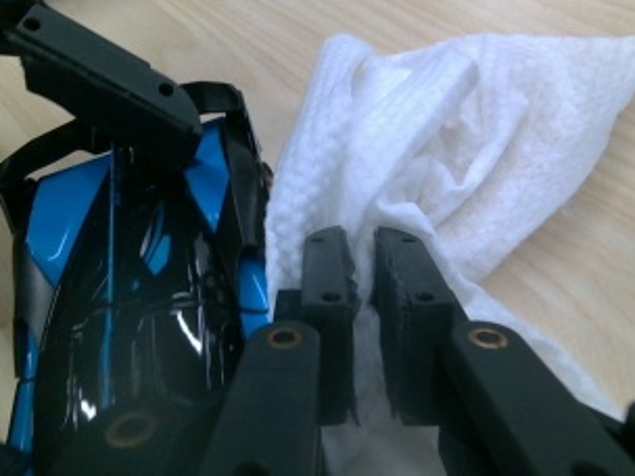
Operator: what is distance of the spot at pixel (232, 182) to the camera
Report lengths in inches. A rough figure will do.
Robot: Close to 4 inches.
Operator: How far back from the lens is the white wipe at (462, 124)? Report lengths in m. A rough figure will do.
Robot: That's 0.11 metres.
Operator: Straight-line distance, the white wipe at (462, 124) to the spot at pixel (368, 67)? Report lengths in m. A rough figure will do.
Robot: Straight line: 0.03 metres.
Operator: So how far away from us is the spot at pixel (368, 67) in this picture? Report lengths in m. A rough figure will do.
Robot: Looks like 0.12 metres.
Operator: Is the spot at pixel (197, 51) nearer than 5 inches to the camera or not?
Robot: No.
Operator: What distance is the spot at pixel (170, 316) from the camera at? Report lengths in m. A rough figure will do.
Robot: That's 0.09 metres.
